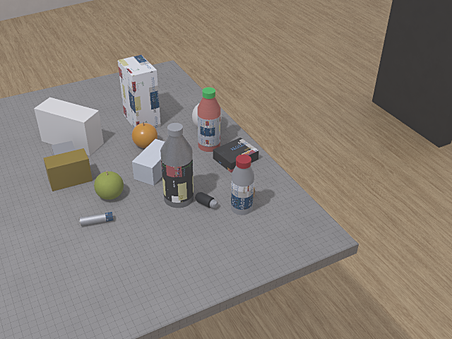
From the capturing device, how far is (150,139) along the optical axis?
1283 mm

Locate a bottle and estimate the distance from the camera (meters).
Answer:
(176, 168), 1.080 meters

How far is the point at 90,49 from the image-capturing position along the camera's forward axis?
347.1 centimetres

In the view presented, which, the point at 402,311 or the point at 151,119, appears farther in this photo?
the point at 402,311

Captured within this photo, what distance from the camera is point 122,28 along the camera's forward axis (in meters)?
3.740

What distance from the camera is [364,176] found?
2.473m

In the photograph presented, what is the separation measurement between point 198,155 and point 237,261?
0.351 m

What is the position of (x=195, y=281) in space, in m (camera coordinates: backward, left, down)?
(-0.987, 0.054, 0.203)

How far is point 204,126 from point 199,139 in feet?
0.157

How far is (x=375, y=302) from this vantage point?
1.906 m

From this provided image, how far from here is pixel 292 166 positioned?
2525 mm

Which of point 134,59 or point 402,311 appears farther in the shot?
point 402,311

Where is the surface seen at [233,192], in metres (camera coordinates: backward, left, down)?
(-1.105, -0.015, 0.047)

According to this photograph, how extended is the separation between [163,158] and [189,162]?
53 mm

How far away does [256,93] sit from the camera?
3.056 metres

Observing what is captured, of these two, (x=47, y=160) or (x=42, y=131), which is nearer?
(x=47, y=160)

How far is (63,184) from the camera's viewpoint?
1.183 m

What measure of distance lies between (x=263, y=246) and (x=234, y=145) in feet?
1.008
